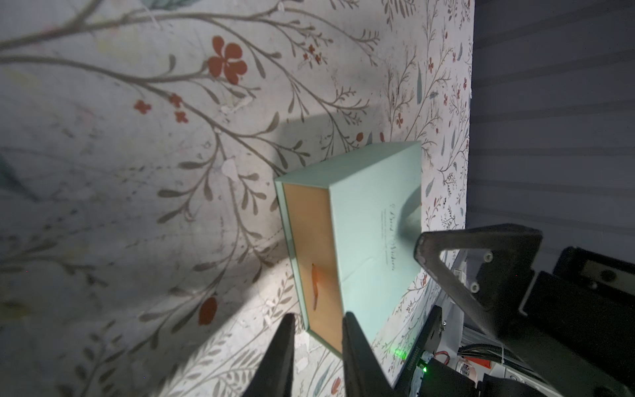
1. Relative to the camera, is point (x=443, y=117) nearer than point (x=329, y=122)?
A. No B. Yes
A
2. Give the depth of point (x=290, y=199) relative to the camera.
A. 10.5 centimeters B. 47.5 centimeters C. 22.3 centimeters D. 101.2 centimeters
A
3. Checking: how far is point (x=479, y=196) from my camera right now?
A. 70.8 centimeters B. 44.2 centimeters
B
4. Point (x=293, y=153) is how far from the camera?
A. 7.3 centimeters B. 11.4 centimeters C. 17.8 centimeters D. 4.7 centimeters
B
5. In this picture, how far from the camera is point (x=64, y=381)?
A. 6.4 centimeters B. 3.0 centimeters
A
6. Kindly provide the distance between point (x=479, y=196) and point (x=293, y=153).
A. 212.9 centimeters B. 46.9 centimeters C. 99.9 centimeters D. 453.7 centimeters
B
7. Depth to point (x=299, y=197), please.
A. 17.8 centimeters B. 9.8 centimeters
B
